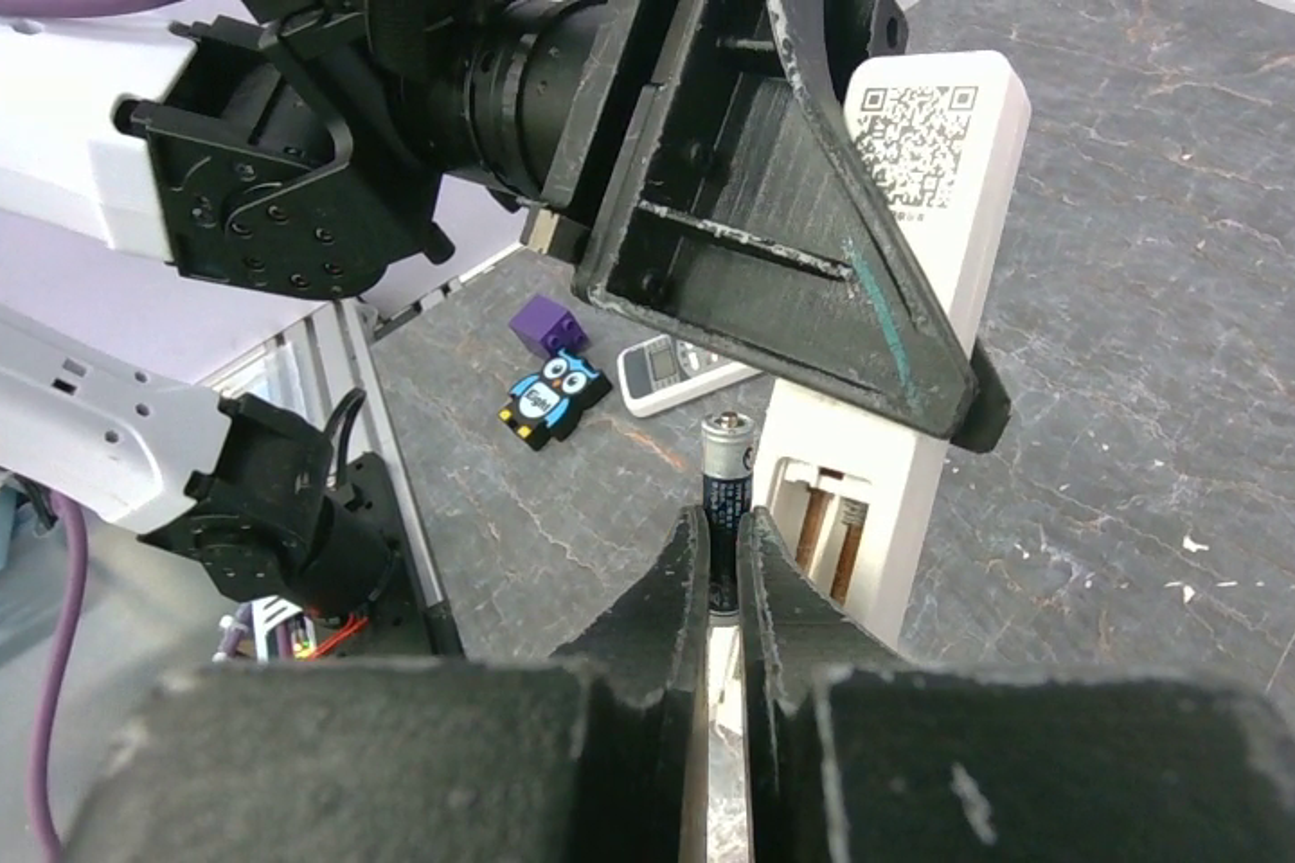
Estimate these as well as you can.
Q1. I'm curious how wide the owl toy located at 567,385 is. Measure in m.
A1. About 0.067 m.

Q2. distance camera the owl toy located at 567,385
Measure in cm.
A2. About 52.4 cm.

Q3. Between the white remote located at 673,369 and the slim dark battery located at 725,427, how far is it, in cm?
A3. About 37.1 cm.

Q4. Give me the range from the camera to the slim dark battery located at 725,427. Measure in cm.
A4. About 14.0 cm.

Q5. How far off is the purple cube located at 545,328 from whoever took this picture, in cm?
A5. About 54.4 cm.

